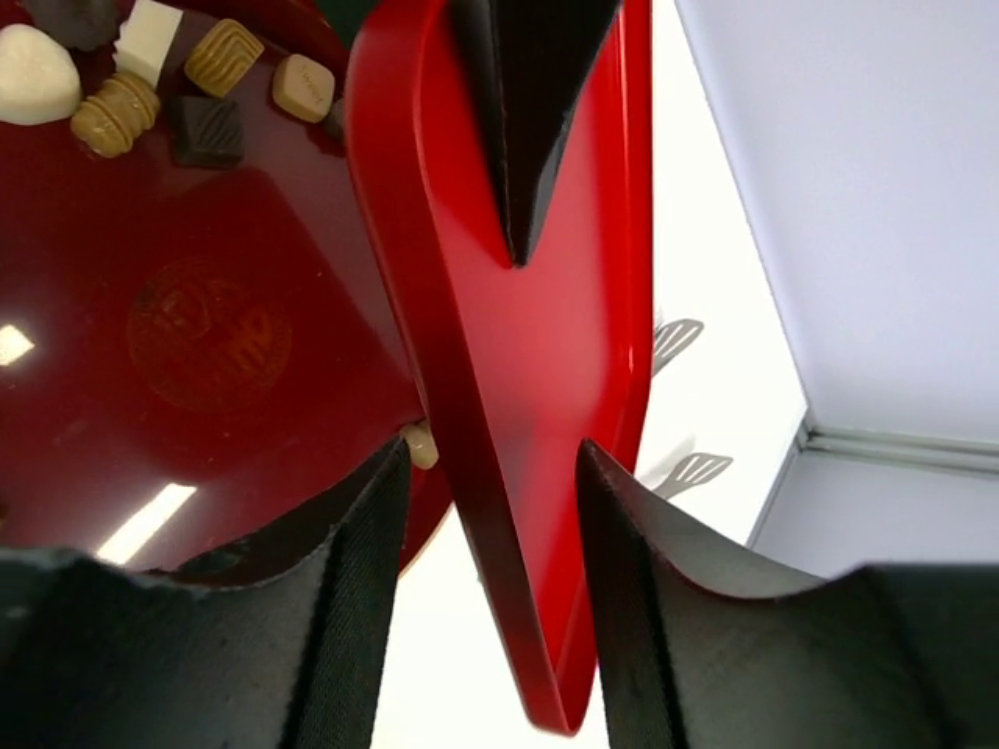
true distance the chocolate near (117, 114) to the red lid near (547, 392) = 19.9 cm
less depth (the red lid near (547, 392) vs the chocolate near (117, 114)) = the red lid
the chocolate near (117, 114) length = 3.4 cm
